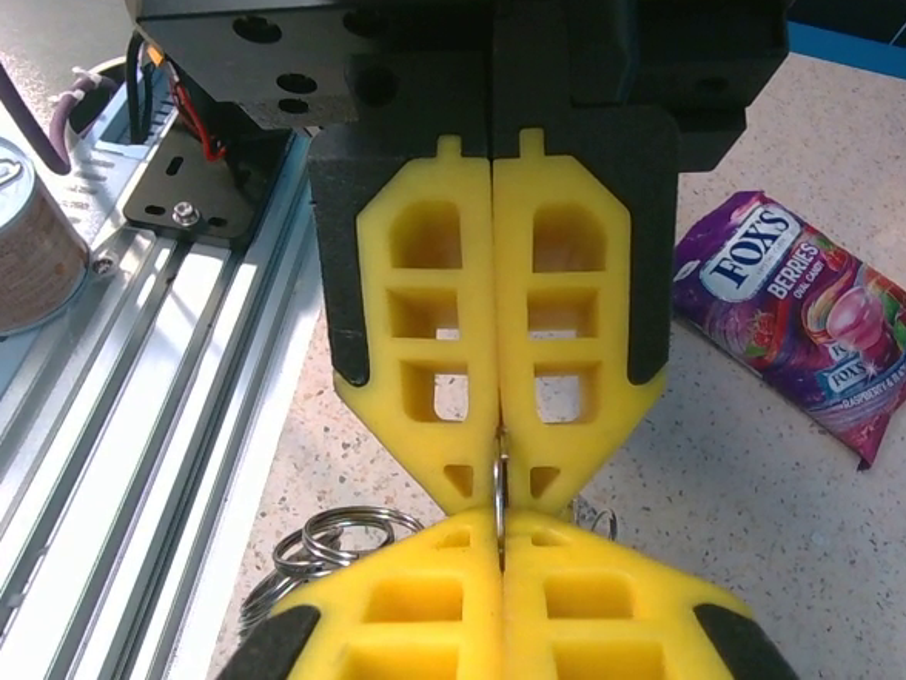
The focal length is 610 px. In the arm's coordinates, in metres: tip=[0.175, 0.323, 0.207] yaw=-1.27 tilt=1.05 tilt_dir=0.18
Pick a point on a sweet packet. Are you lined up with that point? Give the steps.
Sweet packet: pixel (778, 295)
Where the gripper would land if it went straight down: (410, 648)
Gap right in the picture ≈ 0.204 m
Gap up in the picture ≈ 0.184 m
Picture right, in the arm's axes = (cos(yaw), sin(yaw)) = (cos(-1.27), sin(-1.27)) = (0.296, -0.955)
Picture up, in the arm's axes = (-sin(yaw), cos(yaw)) = (0.955, 0.296)
Move = gap right × picture right + gap up × picture up = 0.204 × (0.296, -0.955) + 0.184 × (0.955, 0.296) = (0.236, -0.140) m
Target = tip + move = (0.175, 0.323) + (0.236, -0.140) = (0.411, 0.183) m
Distance to move = √(0.236² + (-0.140)²) = 0.274 m
Lined up (within 0.02 m)? 0.274 ≥ 0.02, so no
